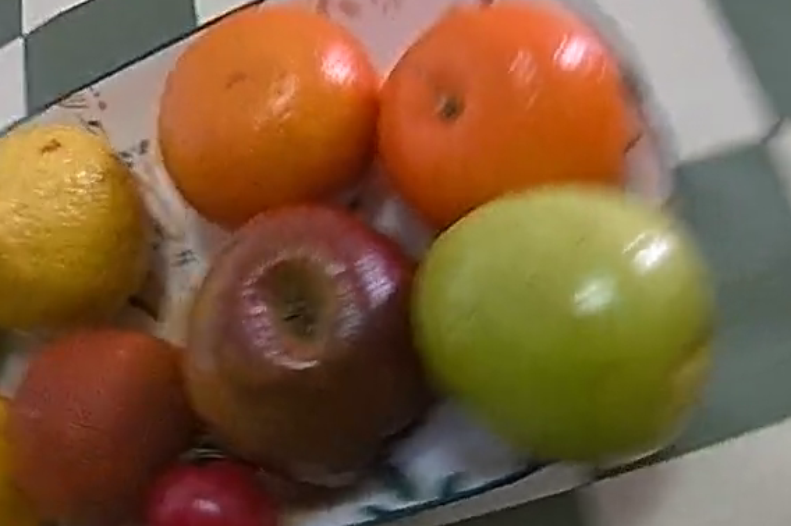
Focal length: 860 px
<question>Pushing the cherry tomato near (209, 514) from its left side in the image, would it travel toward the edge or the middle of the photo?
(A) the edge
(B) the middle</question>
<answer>B</answer>
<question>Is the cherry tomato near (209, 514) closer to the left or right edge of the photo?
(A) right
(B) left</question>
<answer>B</answer>
